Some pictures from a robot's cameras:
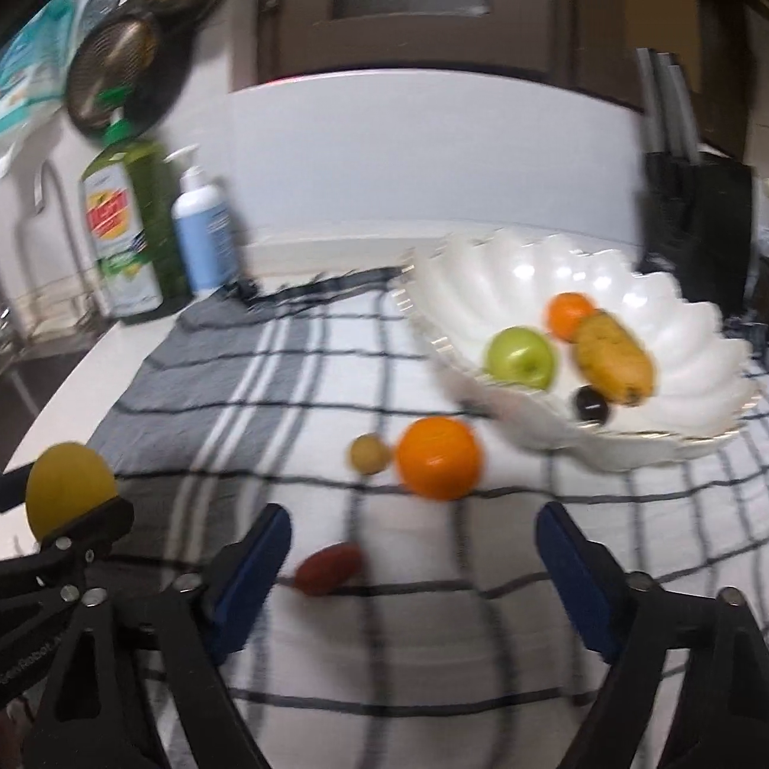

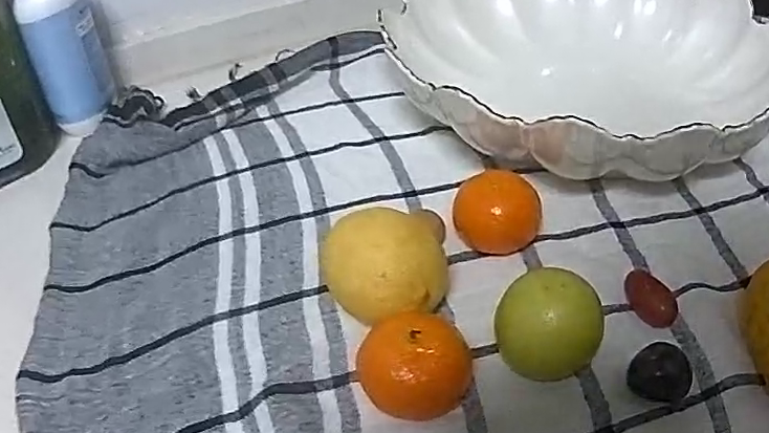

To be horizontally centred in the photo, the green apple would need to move left.
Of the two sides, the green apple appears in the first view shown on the right.
